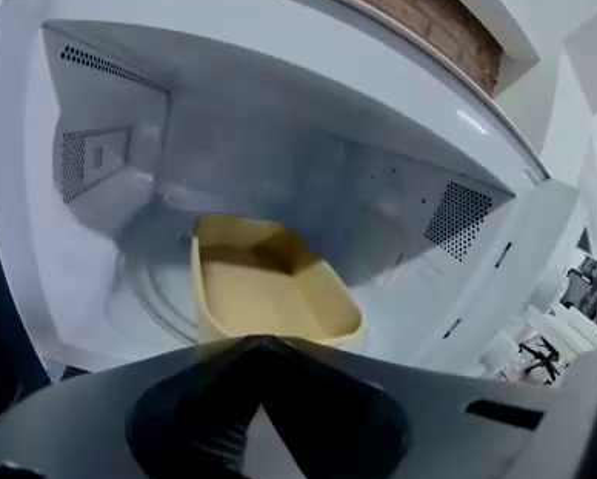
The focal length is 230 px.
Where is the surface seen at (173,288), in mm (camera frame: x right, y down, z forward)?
(-110, 46, 184)

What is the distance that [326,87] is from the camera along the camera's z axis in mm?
89

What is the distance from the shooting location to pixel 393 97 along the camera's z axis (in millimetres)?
83

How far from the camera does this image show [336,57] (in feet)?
0.230

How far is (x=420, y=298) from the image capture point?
204 millimetres

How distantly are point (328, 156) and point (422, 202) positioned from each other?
0.596 feet

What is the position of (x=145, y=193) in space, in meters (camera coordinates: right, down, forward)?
(-0.206, -0.062, 0.267)

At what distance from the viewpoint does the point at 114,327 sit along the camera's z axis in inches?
5.00

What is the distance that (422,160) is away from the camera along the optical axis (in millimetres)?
222

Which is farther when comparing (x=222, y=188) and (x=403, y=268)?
(x=222, y=188)

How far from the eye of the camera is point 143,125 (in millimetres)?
222

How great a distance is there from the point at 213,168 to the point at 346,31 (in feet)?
0.955

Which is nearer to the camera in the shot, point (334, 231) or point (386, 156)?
point (386, 156)

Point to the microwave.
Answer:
(231,82)

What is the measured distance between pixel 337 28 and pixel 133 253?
0.787 feet

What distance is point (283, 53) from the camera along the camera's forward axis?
0.215ft

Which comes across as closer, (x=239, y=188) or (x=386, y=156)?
(x=386, y=156)

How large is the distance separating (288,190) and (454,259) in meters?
0.259

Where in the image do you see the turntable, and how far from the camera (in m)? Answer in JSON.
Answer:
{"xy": [145, 298], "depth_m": 0.161}
